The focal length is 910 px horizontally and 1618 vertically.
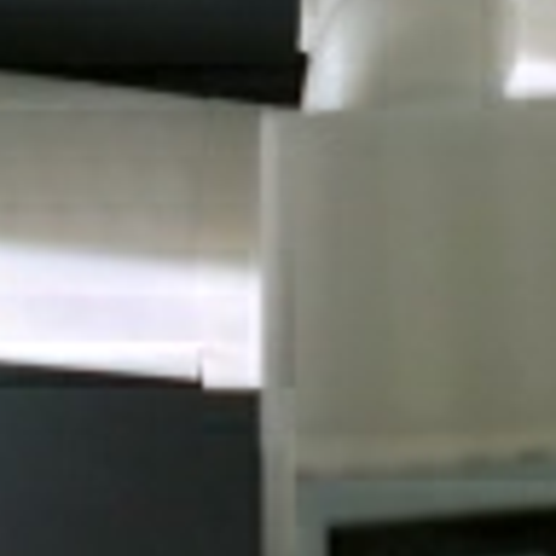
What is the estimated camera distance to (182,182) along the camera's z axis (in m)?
0.196

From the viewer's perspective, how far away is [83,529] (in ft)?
0.916

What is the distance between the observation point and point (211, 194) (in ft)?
0.641

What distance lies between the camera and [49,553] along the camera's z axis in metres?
0.286

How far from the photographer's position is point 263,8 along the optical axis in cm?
19.8

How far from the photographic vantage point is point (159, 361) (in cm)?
19.7

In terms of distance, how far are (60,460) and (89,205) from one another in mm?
85

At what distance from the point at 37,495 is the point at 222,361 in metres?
0.100

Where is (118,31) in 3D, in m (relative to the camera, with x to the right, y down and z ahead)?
(-0.034, -0.030, 0.204)

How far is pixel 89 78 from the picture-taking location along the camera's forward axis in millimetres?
210

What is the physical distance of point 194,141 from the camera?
20.1 centimetres

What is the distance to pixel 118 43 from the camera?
0.205m

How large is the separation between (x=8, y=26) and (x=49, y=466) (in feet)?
0.285

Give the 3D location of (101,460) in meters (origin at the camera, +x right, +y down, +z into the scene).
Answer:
(-0.049, 0.029, 0.266)

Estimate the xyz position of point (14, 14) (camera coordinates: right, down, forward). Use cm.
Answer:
(-5.6, -3.2, 20.5)

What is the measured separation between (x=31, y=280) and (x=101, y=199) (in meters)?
0.016
